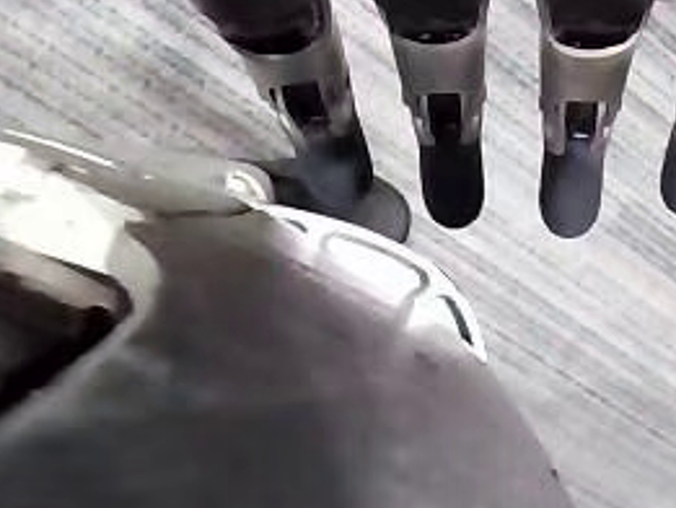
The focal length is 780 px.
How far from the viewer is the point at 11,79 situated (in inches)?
22.91

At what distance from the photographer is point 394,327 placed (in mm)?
126

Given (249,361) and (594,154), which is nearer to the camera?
(249,361)

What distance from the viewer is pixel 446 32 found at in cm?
12.4

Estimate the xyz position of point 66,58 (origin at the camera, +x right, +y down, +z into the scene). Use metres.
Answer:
(-0.159, -0.113, 0.581)

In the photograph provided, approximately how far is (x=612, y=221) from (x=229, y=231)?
1.616 feet

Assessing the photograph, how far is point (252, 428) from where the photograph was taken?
0.10 meters

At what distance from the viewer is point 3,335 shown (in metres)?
0.15

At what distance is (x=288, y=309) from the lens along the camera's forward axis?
4.67 inches

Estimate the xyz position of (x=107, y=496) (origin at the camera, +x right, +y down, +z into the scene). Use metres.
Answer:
(-0.023, 0.025, 0.086)

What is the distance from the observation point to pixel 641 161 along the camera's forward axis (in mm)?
596

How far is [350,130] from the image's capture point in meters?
0.15

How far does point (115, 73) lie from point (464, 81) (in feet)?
1.55

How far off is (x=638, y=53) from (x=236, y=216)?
1.612 ft

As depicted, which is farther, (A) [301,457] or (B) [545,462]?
(B) [545,462]

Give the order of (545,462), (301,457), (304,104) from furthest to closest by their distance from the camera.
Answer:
(304,104)
(545,462)
(301,457)

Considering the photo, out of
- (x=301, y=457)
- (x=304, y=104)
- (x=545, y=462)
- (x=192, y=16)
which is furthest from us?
(x=192, y=16)

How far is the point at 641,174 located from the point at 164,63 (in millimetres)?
336

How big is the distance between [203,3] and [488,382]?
0.220 ft

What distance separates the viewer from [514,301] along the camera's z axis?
59.7cm

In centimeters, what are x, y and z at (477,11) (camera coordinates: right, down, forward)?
(2.1, -3.5, 12.2)
